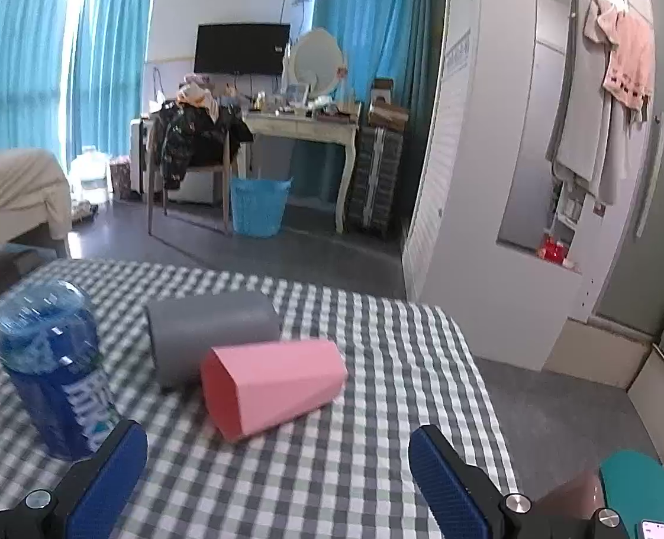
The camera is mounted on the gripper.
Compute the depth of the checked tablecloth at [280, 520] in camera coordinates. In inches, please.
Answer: about 7 in
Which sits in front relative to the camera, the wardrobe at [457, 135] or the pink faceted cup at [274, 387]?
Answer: the pink faceted cup
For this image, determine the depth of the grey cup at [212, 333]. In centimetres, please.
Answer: about 26 cm
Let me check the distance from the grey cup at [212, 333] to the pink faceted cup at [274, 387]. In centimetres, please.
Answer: about 7 cm
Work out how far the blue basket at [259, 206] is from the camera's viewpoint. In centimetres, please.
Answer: about 201 cm
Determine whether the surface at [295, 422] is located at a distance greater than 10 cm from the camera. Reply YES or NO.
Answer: YES
